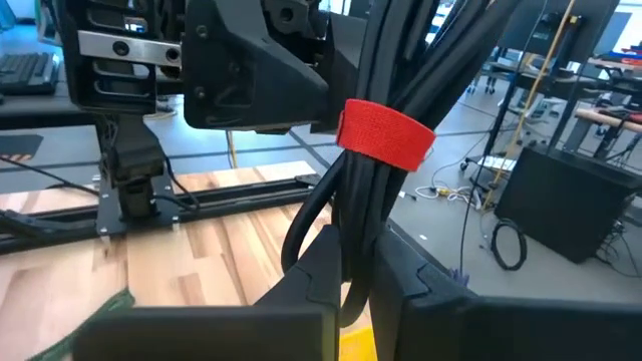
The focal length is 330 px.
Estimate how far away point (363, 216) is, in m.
0.093
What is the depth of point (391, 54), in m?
0.085
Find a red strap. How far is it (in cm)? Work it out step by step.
Position in the image: (379, 133)
Edges: (341, 118), (427, 150)
Span in the image = sqrt((427 - 341)^2 + (150 - 118)^2) = 92 px
Physical span: about 2.6 cm
Distance = focal length * physical span / span in the image = 330 * 2.6 / 92 = 9.3 cm
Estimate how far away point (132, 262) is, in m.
0.493
